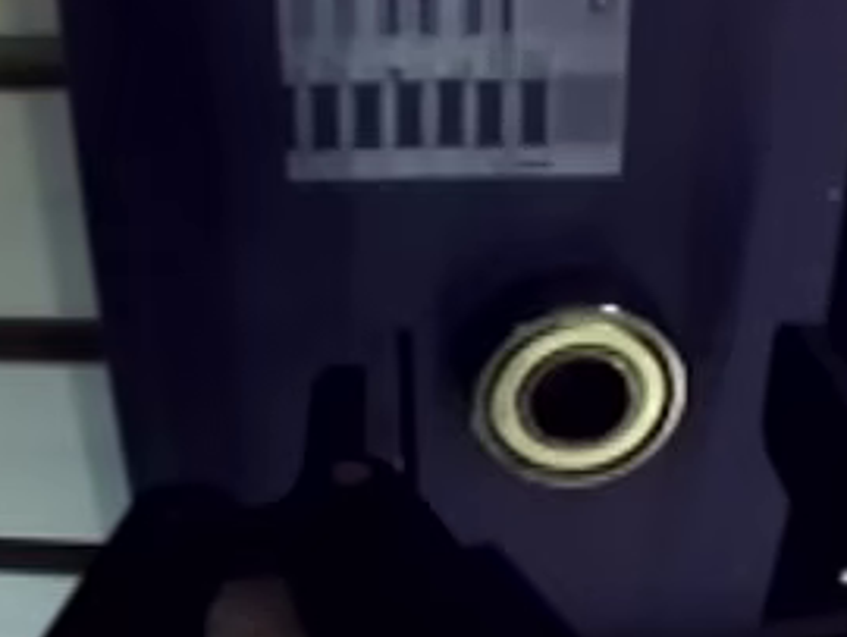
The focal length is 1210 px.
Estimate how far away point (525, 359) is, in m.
0.182
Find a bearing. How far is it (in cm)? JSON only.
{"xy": [578, 393], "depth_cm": 19.1}
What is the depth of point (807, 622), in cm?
21.3
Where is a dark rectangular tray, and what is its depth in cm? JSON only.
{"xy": [196, 120], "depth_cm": 17.4}
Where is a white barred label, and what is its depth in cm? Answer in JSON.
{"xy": [453, 61], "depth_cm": 17.1}
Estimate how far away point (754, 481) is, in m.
0.208
